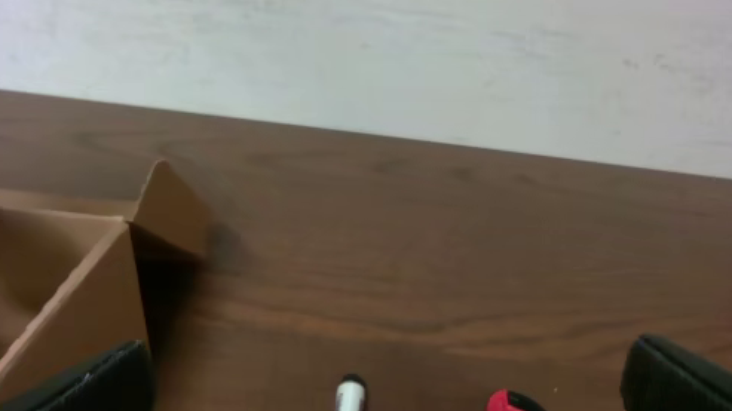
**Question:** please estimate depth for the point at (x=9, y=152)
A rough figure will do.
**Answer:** About 49 cm from the camera.

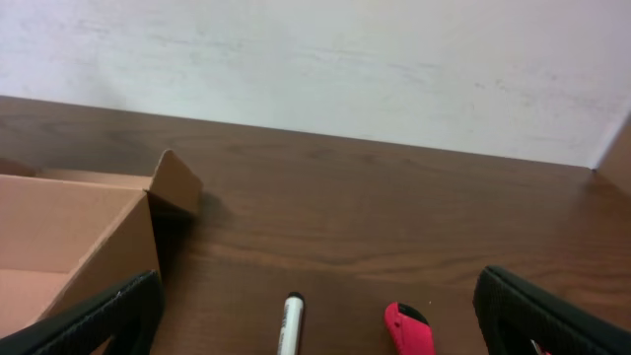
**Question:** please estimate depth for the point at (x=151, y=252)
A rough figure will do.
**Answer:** About 25 cm from the camera.

